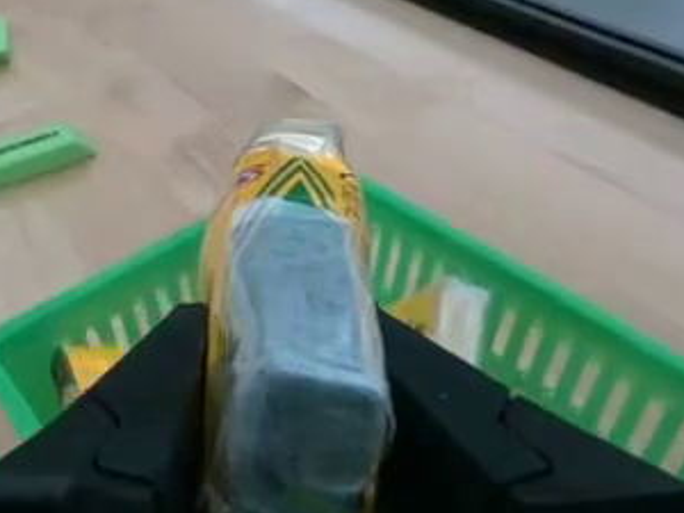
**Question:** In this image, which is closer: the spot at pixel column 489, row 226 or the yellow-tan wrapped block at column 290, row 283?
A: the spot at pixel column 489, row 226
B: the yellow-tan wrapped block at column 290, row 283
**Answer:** B

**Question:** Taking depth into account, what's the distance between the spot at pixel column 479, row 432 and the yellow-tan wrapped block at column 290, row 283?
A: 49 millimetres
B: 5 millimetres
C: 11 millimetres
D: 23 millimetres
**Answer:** D

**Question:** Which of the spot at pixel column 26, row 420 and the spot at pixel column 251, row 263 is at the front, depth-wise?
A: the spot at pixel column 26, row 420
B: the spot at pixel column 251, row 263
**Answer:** B

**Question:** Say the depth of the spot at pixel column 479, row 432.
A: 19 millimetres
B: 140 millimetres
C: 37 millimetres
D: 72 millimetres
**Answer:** D

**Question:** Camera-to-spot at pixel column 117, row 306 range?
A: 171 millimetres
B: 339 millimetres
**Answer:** A

